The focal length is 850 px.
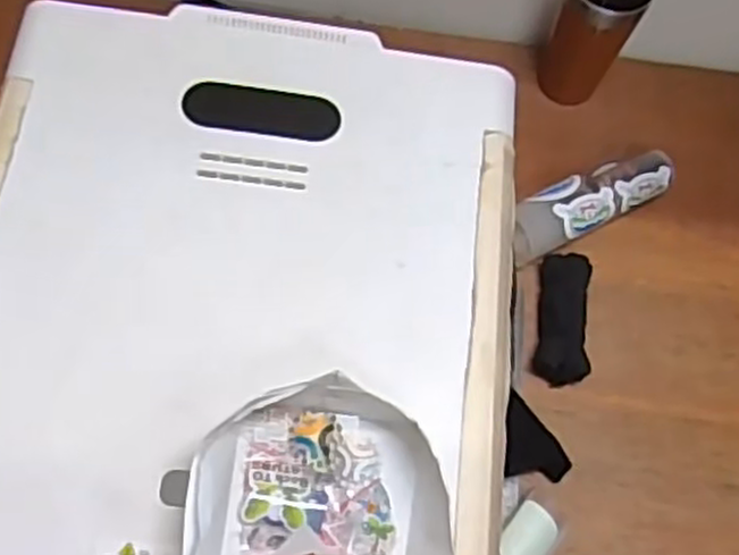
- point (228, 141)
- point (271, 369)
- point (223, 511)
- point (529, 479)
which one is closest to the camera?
point (223, 511)

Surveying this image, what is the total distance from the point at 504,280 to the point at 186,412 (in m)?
0.258

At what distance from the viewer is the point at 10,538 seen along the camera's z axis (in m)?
0.532

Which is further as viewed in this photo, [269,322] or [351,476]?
[269,322]

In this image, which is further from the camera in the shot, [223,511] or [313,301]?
[313,301]

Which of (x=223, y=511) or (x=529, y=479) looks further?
(x=529, y=479)

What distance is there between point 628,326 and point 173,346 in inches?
17.53

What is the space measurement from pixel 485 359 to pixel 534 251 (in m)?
0.240

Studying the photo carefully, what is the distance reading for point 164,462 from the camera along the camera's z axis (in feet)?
1.842

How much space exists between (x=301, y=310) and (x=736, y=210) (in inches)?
21.08

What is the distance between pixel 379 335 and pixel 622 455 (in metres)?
0.300

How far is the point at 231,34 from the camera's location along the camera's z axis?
2.357 ft

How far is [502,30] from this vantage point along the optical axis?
3.302ft

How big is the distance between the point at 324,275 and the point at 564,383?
28.0 cm

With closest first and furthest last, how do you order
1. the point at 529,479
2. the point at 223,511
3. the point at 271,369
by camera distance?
the point at 223,511 → the point at 271,369 → the point at 529,479

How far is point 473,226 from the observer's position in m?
0.654

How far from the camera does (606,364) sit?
2.628 feet

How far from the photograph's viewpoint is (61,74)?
67.9cm

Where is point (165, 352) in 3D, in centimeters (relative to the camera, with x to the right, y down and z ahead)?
(-14.4, 5.3, 59.9)

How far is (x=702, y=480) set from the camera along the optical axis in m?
0.766

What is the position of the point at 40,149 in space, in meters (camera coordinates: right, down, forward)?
(-0.246, -0.095, 0.650)

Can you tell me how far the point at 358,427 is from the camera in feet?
1.872

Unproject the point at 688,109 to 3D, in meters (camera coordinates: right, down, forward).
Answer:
(0.346, -0.181, 0.938)
